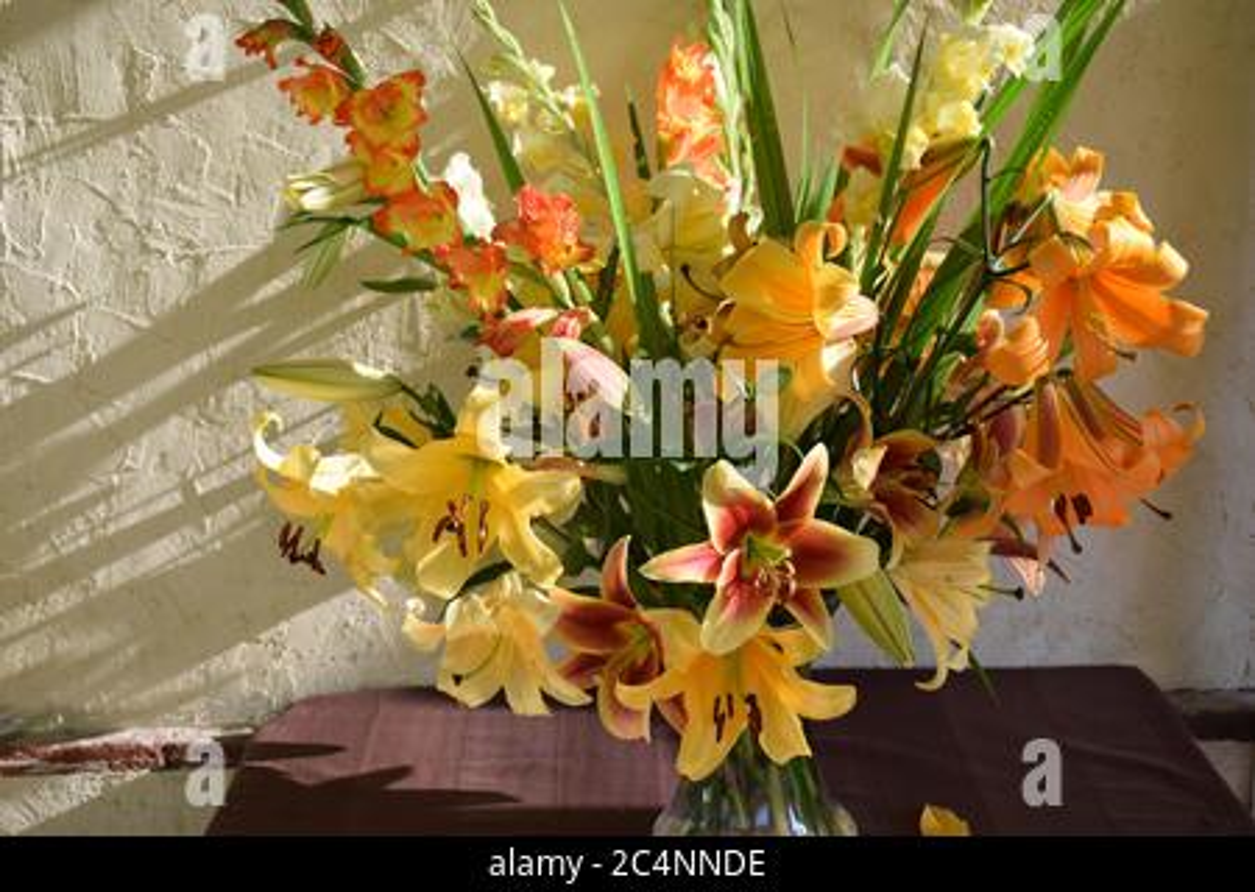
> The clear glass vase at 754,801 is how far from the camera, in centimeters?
183.3 centimeters
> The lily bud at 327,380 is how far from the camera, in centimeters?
175.4 centimeters
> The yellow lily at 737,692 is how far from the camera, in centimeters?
169.2 centimeters
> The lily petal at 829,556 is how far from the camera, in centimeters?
164.5 centimeters
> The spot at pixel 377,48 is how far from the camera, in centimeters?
232.7 centimeters
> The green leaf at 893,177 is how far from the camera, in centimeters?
171.1 centimeters
